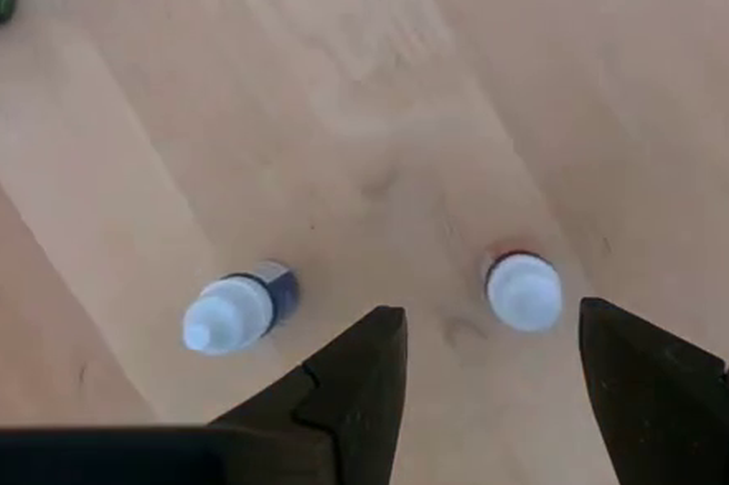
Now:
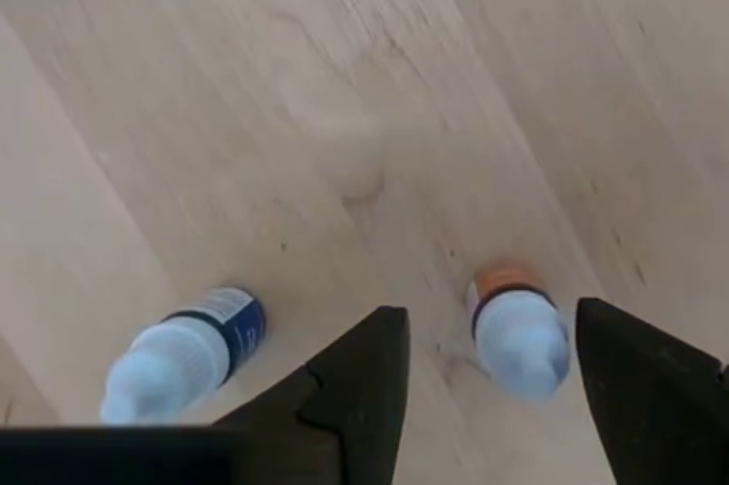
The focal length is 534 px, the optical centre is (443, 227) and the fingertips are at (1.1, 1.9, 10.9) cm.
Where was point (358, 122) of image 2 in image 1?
[373, 126]
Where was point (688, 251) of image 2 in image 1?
[650, 231]
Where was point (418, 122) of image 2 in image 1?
[420, 125]
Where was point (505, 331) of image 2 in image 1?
[512, 282]
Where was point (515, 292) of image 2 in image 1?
[518, 256]
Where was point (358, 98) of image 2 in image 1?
[373, 105]
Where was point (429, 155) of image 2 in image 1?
[431, 152]
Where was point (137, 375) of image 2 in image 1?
[209, 314]
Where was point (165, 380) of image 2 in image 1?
[231, 320]
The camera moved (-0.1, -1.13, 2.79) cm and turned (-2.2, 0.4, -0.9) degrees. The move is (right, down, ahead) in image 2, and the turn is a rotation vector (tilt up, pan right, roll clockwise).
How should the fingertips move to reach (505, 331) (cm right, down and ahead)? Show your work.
Same point in image 1: (512, 282)
Lens distortion: small
With the camera's turn undone = (512, 282) rotated by (2.2, -0.4, 0.9) degrees = (507, 262)
Parallax in y = 262 - 331 = -69 px
Pixels from centre = 262 - 227 = 35 px
Depth = (focal length · move down - pixels from centre · move ahead) / parallax = (534 · (-1.13) - 35 · 2.79) / (-69) = (-603.42 - 97.65) / (-69) = -701.07 / (-69) = 10.2 cm
Right of the camera = (x - centre x) · depth / focal length = (505 - 443) · 10.2 / 534 = 1.2 cm
Down from the camera = (y - centre y) · depth / focal length = (331 - 227) · 10.2 / 534 = 2.0 cm
From the fingertips = (right, down, depth) - fingertips = (1.2, 2.0, 10.2) - (1.1, 1.9, 10.9) = (0.1, 0.1, -0.7) cm
Would the fingertips close on that exact spot? yes
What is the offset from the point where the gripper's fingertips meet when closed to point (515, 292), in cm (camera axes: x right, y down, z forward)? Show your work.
Same point in image 1: (518, 256)
Lens distortion: small
With the camera's turn undone = (518, 256) rotated by (2.2, -0.4, 0.9) degrees = (514, 237)
Parallax in y = 237 - 292 = -55 px
Pixels from centre = 237 - 227 = 10 px
Depth = (focal length · move down - pixels from centre · move ahead) / parallax = (534 · (-1.13) - 10 · 2.79) / (-55) = (-603.42 - 27.9) / (-55) = -631.32 / (-55) = 11.5 cm
Right of the camera = (x - centre x) · depth / focal length = (515 - 443) · 11.5 / 534 = 1.6 cm
Down from the camera = (y - centre y) · depth / focal length = (292 - 227) · 11.5 / 534 = 1.4 cm
From the fingertips = (right, down, depth) - fingertips = (1.6, 1.4, 11.5) - (1.1, 1.9, 10.9) = (0.5, -0.5, 0.6) cm
Would the fingertips close on that exact spot? maybe
